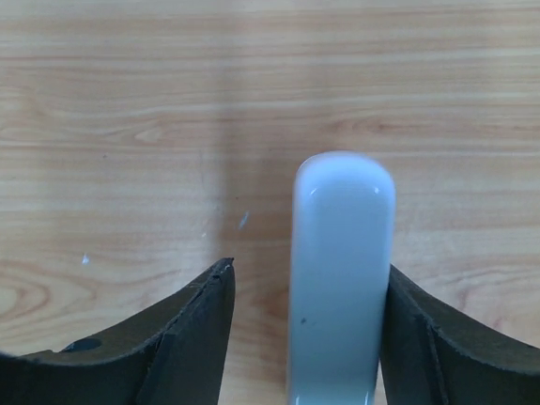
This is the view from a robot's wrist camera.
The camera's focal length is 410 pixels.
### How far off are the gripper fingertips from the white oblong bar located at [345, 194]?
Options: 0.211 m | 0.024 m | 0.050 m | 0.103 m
0.050 m

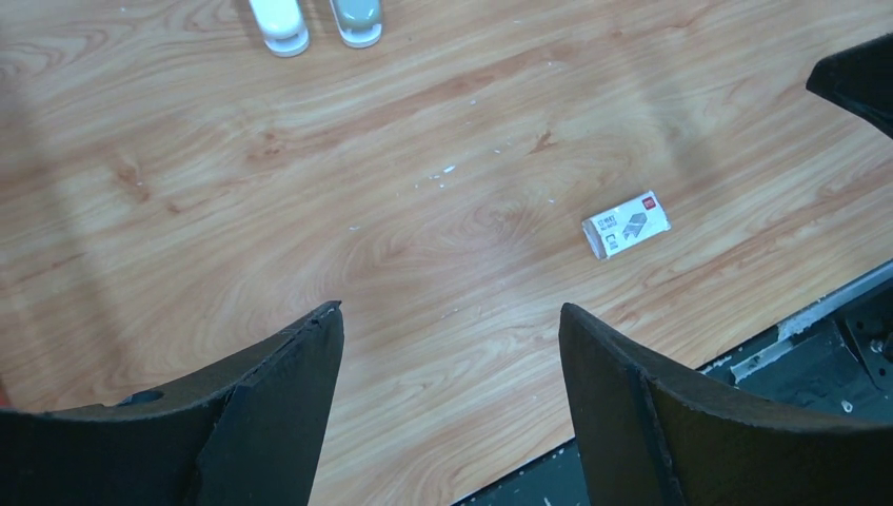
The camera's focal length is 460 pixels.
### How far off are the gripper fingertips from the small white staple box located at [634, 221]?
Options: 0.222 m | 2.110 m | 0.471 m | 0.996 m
0.222 m

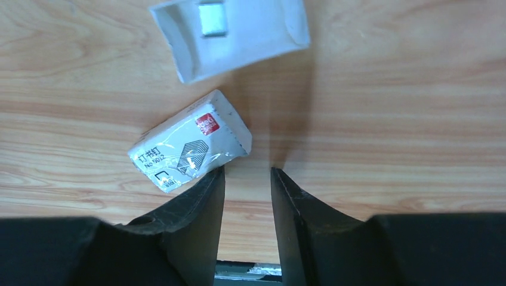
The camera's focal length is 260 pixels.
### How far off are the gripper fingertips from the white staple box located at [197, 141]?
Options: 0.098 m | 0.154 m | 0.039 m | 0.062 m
0.039 m

